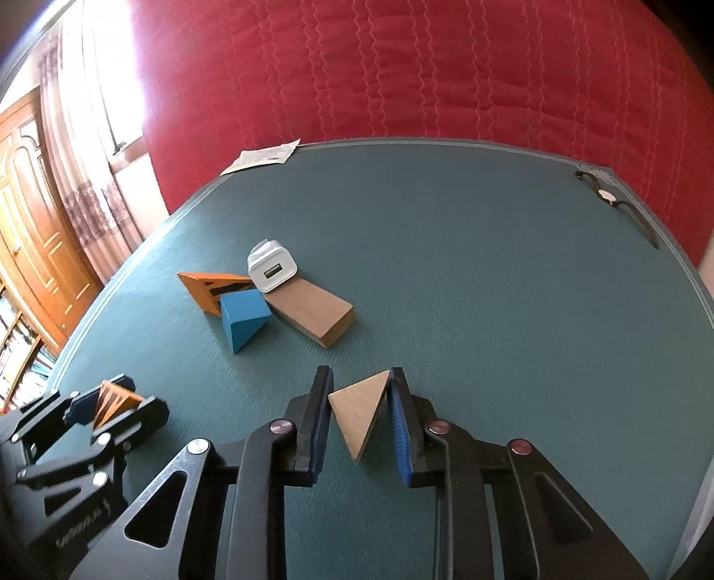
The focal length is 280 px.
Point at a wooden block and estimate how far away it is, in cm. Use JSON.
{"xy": [321, 315], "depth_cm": 15.3}
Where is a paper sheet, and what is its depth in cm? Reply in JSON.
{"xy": [279, 154], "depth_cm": 44.0}
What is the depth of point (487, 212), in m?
0.232
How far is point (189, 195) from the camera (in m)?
0.674
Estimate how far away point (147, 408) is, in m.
0.106
